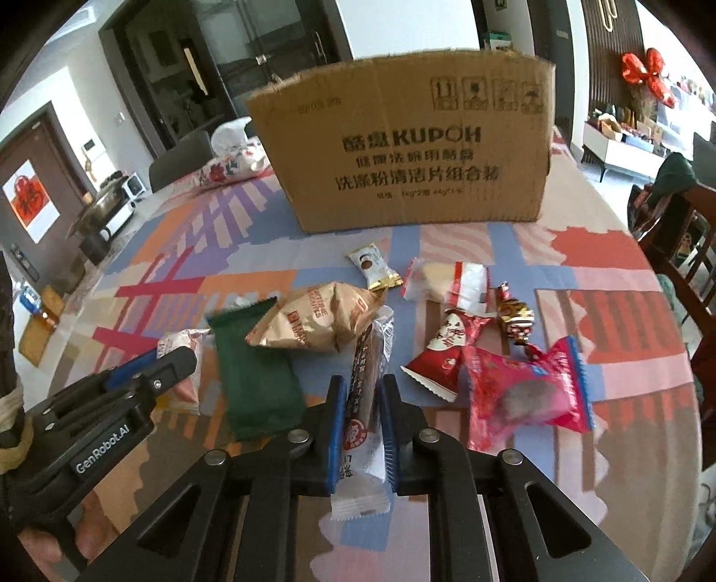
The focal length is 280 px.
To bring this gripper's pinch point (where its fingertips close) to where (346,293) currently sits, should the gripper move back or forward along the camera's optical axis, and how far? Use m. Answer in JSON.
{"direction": "forward", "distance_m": 0.030}

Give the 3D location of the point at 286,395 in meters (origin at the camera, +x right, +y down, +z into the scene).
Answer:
(-0.044, 0.051, 0.152)

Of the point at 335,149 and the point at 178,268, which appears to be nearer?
the point at 335,149

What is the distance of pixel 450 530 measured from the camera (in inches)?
1.59

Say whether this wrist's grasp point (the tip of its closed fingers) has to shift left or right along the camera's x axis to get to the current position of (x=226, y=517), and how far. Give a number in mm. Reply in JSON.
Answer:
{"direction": "left", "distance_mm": 35}

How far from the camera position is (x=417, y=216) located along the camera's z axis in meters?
0.234

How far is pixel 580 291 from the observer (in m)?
0.160

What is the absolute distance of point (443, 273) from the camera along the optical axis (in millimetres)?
187

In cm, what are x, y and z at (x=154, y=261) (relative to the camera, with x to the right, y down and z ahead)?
(-34.6, -7.8, 35.9)

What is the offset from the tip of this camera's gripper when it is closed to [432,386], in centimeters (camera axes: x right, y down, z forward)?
(3.7, 0.5, 1.2)

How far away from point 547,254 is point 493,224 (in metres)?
0.057

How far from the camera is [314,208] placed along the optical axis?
23.9 cm

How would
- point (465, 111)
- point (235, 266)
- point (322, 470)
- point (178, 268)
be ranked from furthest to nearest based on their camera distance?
point (178, 268)
point (235, 266)
point (465, 111)
point (322, 470)

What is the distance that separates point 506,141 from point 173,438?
34.2 centimetres

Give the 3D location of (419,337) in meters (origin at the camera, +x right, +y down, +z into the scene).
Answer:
(0.037, 0.019, 0.174)

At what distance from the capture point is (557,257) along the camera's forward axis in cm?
18.3

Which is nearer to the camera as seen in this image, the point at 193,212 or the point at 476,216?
the point at 476,216

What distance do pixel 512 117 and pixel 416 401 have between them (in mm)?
201

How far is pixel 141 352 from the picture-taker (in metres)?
0.234

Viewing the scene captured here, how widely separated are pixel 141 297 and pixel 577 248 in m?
0.523

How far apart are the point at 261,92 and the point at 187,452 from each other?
0.273 metres

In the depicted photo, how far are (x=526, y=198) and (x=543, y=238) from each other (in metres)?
0.039

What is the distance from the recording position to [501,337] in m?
0.159

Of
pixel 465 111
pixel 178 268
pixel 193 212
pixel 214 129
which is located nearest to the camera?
pixel 465 111

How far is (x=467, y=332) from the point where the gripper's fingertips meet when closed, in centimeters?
6.6

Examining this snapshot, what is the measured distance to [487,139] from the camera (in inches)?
6.18

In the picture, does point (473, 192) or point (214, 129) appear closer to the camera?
point (473, 192)
